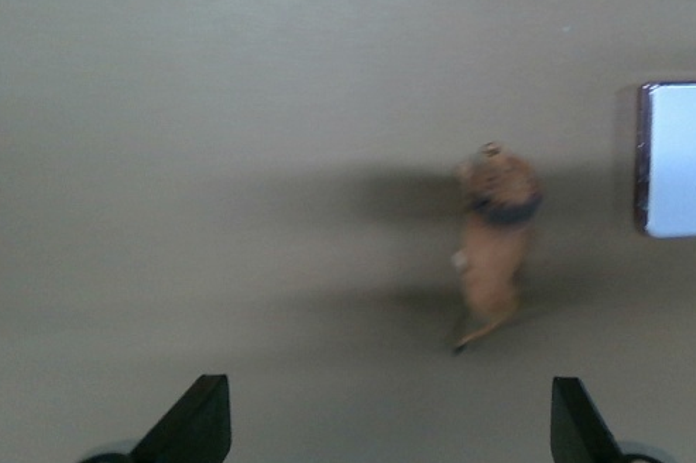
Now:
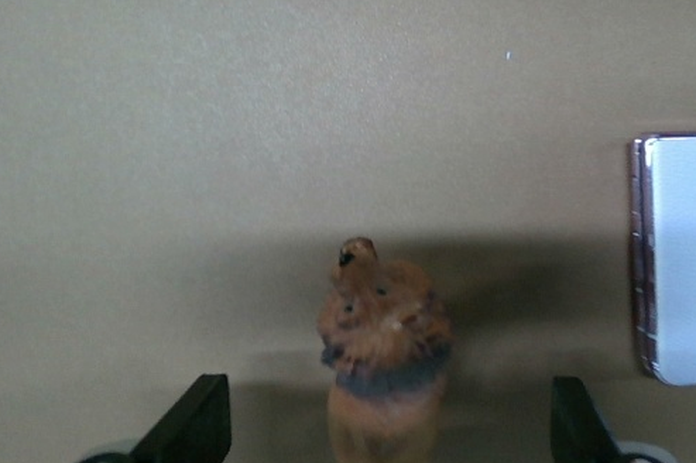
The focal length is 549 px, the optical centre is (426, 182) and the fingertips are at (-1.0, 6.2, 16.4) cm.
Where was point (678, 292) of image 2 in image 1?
[664, 182]
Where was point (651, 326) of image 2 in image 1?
[645, 203]
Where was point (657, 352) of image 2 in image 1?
[648, 218]
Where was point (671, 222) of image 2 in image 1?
[663, 139]
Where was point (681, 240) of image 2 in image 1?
[668, 150]
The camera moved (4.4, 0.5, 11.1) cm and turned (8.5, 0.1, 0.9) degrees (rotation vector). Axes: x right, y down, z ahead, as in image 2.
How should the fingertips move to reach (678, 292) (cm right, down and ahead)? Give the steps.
In image 1: (664, 182)
Lens distortion: small
Corrected for the turn = (664, 182) rotated by (-8.5, -0.1, -0.9) degrees = (666, 260)
Parallax in y = 260 - 292 = -32 px
Pixels from centre = 260 - 182 = 78 px
Depth = (focal length · move down - pixels from centre · move ahead) / parallax = (549 · 0.5 - 78 · 11.1) / (-32) = (274.5 - 865.8) / (-32) = -591.3 / (-32) = 18.5 cm
Right of the camera = (x - centre x) · depth / focal length = (678 - 426) · 18.5 / 549 = 8.5 cm
Down from the camera = (y - centre y) · depth / focal length = (292 - 182) · 18.5 / 549 = 3.7 cm
Offset = (right, down, depth) - fingertips = (8.5, 3.7, 18.5) - (-1.0, 6.2, 16.4) = (9.5, -2.5, 2.1) cm
Between the fingers? no
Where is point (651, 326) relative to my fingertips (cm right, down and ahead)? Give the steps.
In image 1: (645, 203)
Lens distortion: small
Corrected for the turn = (645, 203) rotated by (-8.5, -0.1, -0.9) degrees = (648, 282)
Parallax in y = 282 - 326 = -44 px
Pixels from centre = 282 - 182 = 100 px
Depth = (focal length · move down - pixels from centre · move ahead) / parallax = (549 · 0.5 - 100 · 11.1) / (-44) = (274.5 - 1110) / (-44) = -835.5 / (-44) = 19.0 cm
Right of the camera = (x - centre x) · depth / focal length = (651 - 426) · 19.0 / 549 = 7.8 cm
Down from the camera = (y - centre y) · depth / focal length = (326 - 182) · 19.0 / 549 = 5.0 cm
Offset = (right, down, depth) - fingertips = (7.8, 5.0, 19.0) - (-1.0, 6.2, 16.4) = (8.8, -1.2, 2.6) cm
Between the fingers? no
